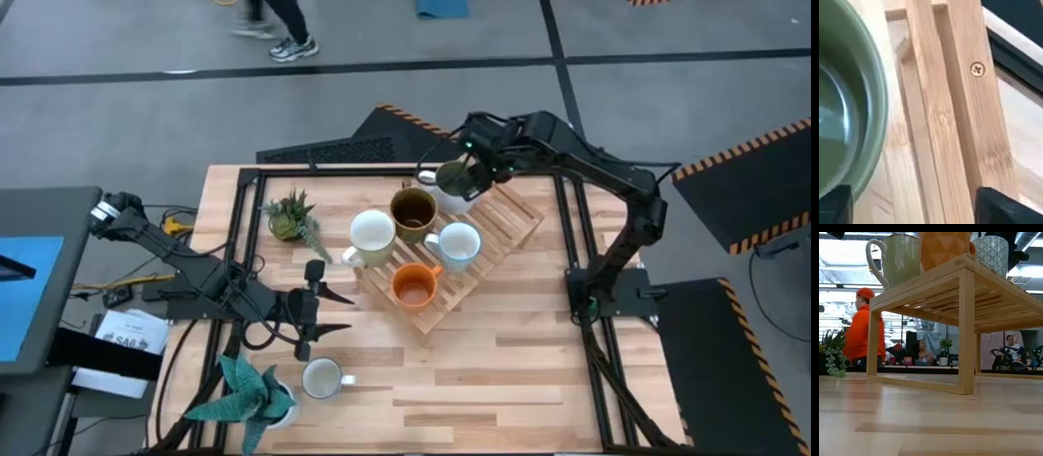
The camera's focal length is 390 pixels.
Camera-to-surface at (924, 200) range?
21.1 centimeters
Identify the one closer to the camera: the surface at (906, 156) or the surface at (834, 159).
the surface at (834, 159)
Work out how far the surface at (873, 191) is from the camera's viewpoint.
20.4 centimeters
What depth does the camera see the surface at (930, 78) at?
22.1 centimeters
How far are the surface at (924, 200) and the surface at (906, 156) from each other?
2.6 centimeters
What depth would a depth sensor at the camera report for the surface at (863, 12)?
21.5 centimeters
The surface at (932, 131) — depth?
21.7 centimeters
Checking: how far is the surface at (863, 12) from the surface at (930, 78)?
5.2 centimeters
